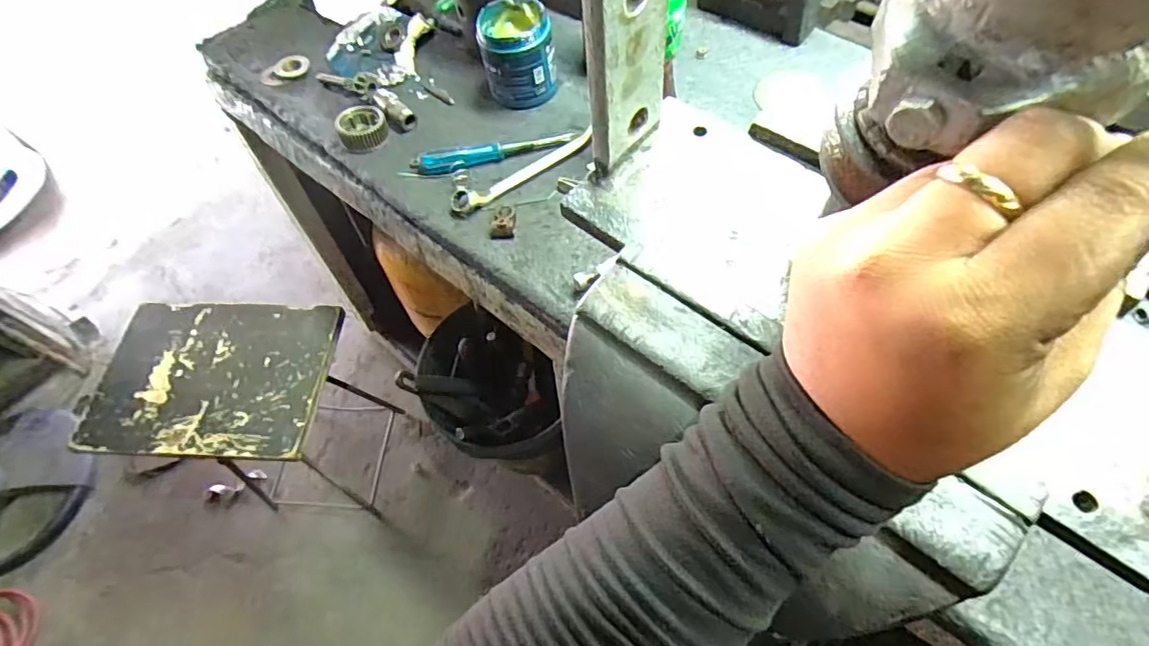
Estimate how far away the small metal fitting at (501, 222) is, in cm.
66.2
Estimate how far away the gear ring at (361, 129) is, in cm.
74.4
